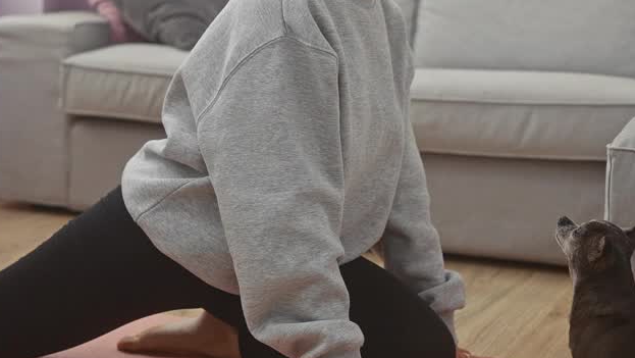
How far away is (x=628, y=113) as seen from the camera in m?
2.69

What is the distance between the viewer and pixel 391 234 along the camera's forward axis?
6.25 feet

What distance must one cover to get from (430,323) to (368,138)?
31cm

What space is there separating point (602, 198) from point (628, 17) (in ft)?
2.00

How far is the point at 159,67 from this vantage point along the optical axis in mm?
3077

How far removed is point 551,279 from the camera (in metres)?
2.76

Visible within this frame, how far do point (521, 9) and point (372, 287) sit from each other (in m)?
1.62

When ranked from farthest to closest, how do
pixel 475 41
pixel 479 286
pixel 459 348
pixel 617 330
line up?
pixel 475 41 → pixel 479 286 → pixel 459 348 → pixel 617 330

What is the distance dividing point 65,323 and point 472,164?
4.27 ft

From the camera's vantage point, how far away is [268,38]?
5.18 ft

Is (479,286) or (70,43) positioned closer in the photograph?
(479,286)

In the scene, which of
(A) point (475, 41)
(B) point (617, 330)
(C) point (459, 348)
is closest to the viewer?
(B) point (617, 330)

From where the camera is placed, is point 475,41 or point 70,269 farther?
point 475,41

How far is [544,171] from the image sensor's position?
9.19ft

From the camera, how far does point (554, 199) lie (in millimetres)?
2792

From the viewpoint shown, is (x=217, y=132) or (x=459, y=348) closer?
(x=217, y=132)

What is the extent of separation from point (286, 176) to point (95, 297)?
418 millimetres

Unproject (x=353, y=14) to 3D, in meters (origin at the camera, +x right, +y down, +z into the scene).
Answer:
(0.05, -0.23, 1.69)

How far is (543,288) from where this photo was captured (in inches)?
106

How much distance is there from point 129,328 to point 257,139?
77cm

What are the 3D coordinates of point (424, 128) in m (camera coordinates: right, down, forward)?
(0.25, -0.12, 2.84)

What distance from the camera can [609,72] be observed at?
123 inches

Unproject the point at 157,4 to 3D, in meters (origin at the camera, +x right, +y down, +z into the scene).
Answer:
(-0.45, -0.49, 3.32)
